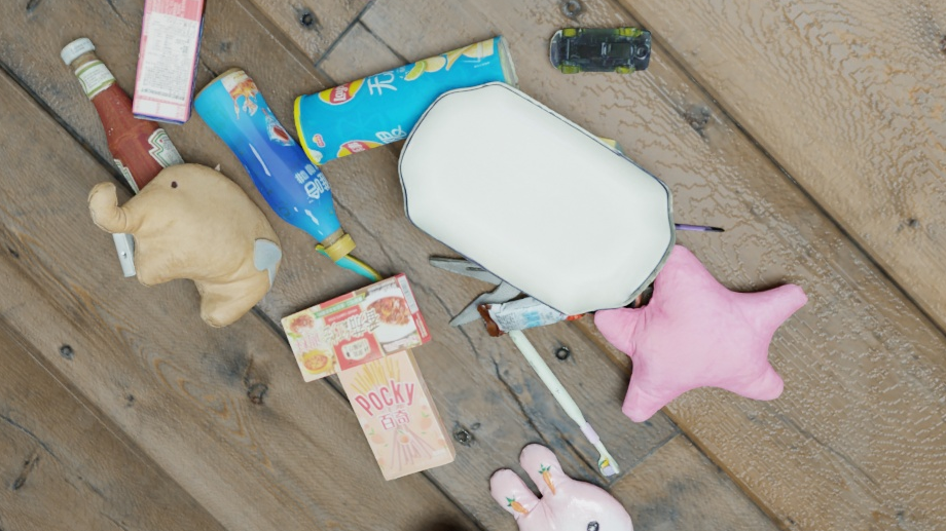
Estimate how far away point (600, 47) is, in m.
0.857
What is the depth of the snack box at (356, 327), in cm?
98.3
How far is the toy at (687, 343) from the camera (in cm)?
90.7
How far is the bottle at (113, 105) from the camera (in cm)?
99.5
